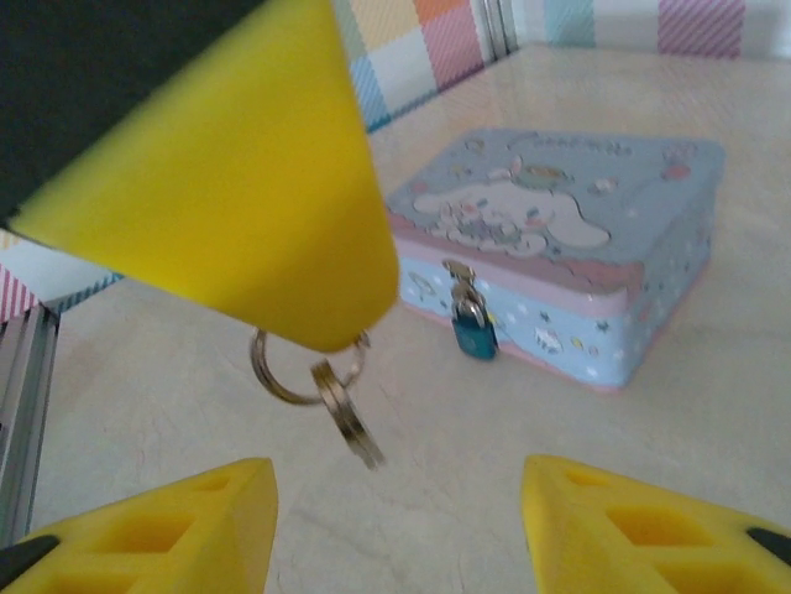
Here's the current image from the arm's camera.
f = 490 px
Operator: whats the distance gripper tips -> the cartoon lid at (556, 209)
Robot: My estimate: 204mm.
